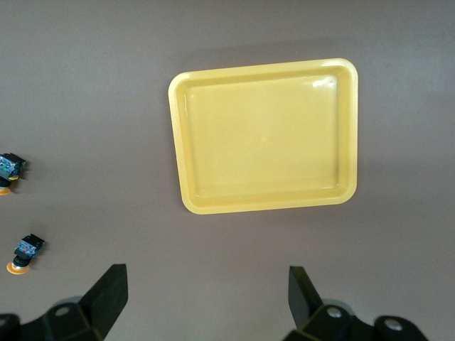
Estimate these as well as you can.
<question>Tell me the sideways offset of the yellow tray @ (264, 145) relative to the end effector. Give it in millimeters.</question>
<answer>Right: 81mm.</answer>
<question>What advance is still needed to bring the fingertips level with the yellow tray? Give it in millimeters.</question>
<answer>374mm.</answer>
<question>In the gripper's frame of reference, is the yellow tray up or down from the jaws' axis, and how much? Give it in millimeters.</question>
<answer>Up: 66mm.</answer>
